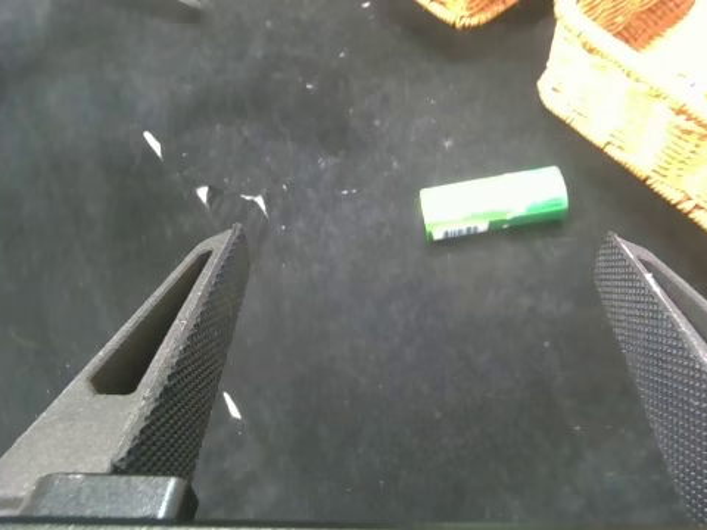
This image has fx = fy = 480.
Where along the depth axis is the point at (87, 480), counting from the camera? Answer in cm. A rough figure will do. 7
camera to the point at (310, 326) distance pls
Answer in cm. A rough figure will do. 28
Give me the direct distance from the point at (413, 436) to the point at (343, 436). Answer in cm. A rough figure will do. 4
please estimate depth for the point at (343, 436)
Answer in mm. 251
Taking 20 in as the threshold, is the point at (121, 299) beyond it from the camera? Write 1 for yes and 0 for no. 0
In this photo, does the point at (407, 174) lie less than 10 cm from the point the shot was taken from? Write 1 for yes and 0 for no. 0
